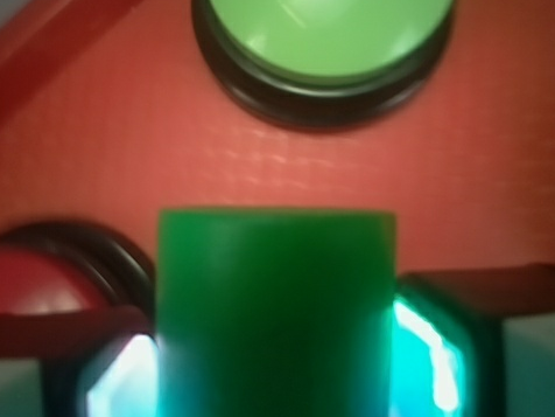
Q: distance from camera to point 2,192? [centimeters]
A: 13.2 cm.
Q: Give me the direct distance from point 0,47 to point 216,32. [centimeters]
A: 8.6 cm.
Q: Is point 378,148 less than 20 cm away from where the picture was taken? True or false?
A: True.
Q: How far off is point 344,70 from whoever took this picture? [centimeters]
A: 10.3 cm.
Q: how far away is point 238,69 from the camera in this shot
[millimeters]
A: 113 mm.
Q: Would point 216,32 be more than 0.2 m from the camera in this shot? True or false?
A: False.
